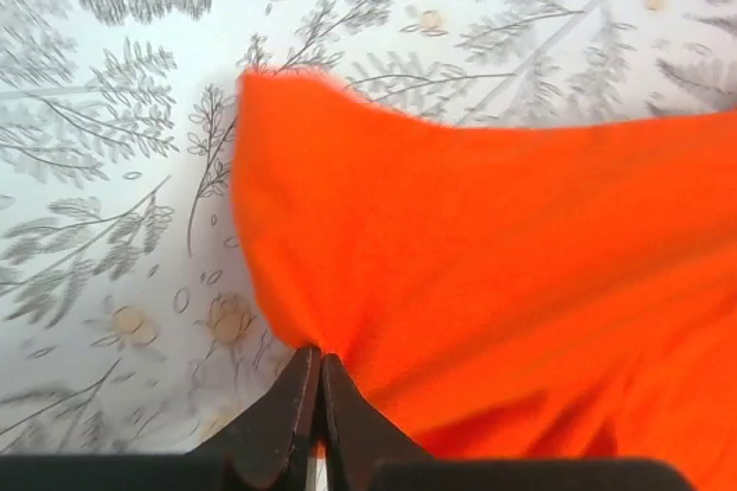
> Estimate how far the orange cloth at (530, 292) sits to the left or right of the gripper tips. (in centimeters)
right 8.9 cm
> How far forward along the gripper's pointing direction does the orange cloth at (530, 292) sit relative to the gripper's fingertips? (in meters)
0.068 m
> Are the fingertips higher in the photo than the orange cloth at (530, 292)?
no
